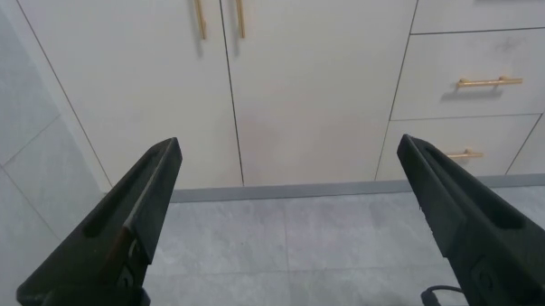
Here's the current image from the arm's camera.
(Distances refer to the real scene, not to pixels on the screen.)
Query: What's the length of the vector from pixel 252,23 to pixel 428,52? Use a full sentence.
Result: Measured point to point, pixel 252,23 and pixel 428,52 are 42.2cm apart.
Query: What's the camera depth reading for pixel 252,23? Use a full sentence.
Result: Pixel 252,23 appears at a camera distance of 63.5cm.
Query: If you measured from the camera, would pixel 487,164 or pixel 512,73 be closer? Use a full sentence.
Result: The nearer to the camera, of pixel 487,164 and pixel 512,73, is pixel 512,73.
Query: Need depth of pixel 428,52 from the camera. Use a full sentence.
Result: From the lens, pixel 428,52 is about 69.9cm away.
